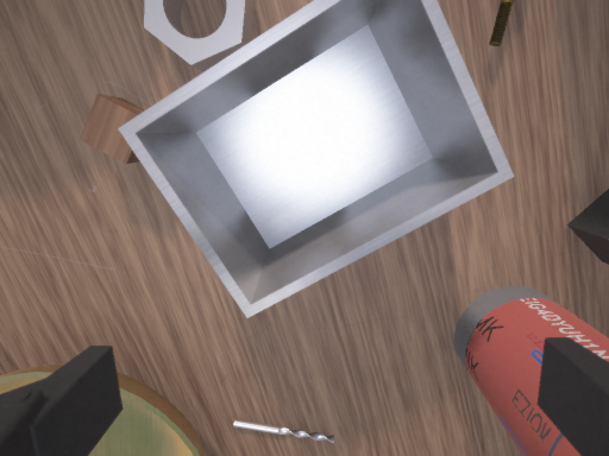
If the end effector should aim straight at the block seen at (107, 126), what in-plane move is needed?
Answer:
Left by 90 mm, up by 65 mm.
Please state the horizontal and vertical adjustment that aligns the gripper's axis with the bolt seen at (501, 23).
Answer:
Right by 74 mm, up by 107 mm.
For a straight-on approach to the bin seen at (320, 144), what lateral and vertical repositioning does the gripper need first?
Answer:
Left by 1 mm, up by 58 mm.
Looking at the wrist camera feed, what's the up/down separation between the nut seen at (206, 48) and the gripper's pointing line?
Answer:
Up by 95 mm.
